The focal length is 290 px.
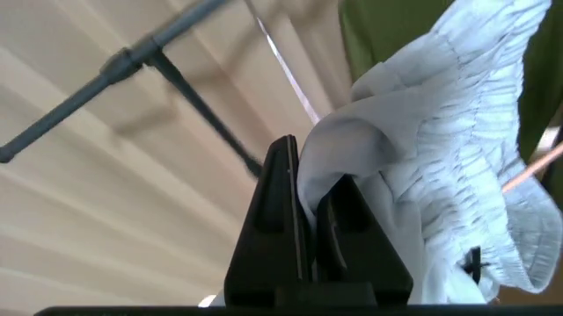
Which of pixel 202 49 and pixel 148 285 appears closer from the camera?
pixel 202 49

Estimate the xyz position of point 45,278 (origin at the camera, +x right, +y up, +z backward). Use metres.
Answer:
(-0.784, -0.407, -0.983)

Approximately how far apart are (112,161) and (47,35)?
334mm

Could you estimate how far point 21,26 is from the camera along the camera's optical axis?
19.73 inches

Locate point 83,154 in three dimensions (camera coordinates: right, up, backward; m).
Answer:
(-0.485, 0.012, -0.725)

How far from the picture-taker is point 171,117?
0.722 meters

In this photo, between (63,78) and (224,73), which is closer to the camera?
(63,78)

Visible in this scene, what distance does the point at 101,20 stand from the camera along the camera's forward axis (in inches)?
19.52

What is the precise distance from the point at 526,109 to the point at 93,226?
3.758 ft

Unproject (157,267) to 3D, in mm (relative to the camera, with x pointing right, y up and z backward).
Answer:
(-460, -419, -1121)

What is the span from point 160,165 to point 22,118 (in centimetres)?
30.2

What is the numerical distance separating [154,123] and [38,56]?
24.4 centimetres

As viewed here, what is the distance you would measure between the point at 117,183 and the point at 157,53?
1.738 ft

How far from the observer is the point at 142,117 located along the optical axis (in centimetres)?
67.9

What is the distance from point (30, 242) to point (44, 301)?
337 millimetres

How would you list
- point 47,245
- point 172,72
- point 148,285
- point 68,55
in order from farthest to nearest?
point 148,285
point 47,245
point 68,55
point 172,72

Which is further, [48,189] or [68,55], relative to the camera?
[48,189]

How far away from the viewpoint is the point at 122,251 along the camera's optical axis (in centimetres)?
99.5

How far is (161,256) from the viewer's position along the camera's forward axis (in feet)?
3.525

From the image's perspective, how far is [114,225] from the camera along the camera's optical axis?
35.19 inches

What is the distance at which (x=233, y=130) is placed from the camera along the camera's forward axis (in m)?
0.759

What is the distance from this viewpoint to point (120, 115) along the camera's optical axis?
2.130 ft

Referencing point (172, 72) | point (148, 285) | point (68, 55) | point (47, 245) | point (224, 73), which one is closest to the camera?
point (172, 72)
